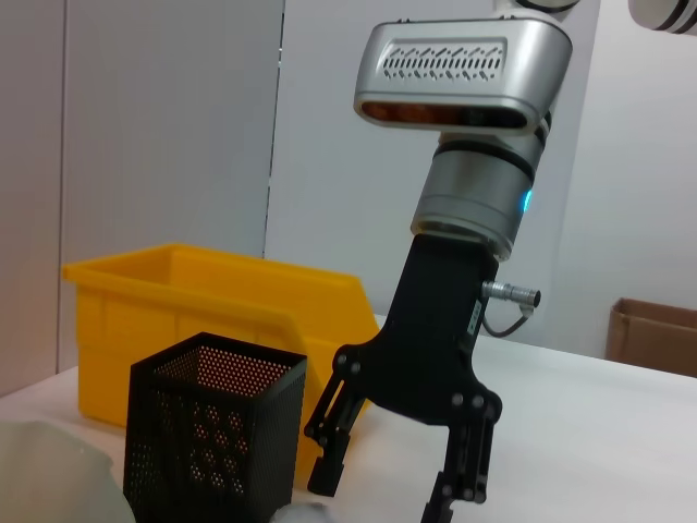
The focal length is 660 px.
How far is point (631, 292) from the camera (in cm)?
257.2
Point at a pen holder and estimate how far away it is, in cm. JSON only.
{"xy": [212, 437], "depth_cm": 32.9}
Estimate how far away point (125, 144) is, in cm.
62.9
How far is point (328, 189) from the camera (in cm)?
91.3
